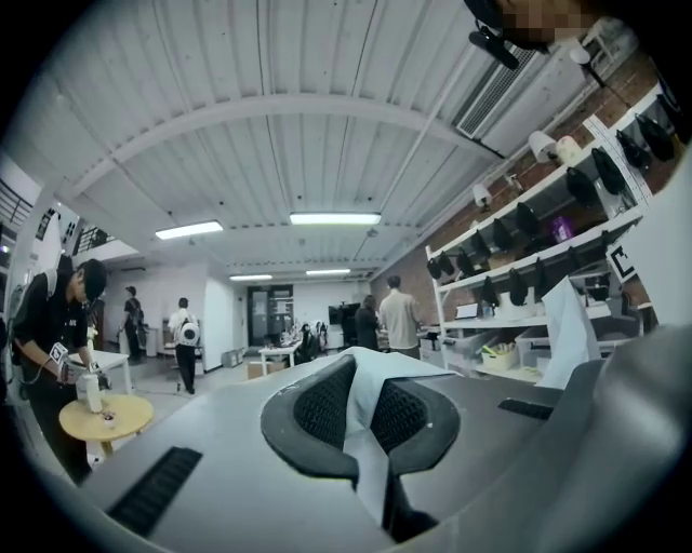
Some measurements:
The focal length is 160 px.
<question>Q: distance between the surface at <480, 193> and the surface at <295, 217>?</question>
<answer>~2.0 meters</answer>
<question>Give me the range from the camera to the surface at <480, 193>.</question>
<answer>I'd estimate 1.2 meters.</answer>
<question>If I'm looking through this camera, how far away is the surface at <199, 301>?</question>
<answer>Roughly 3.1 meters from the viewpoint.</answer>
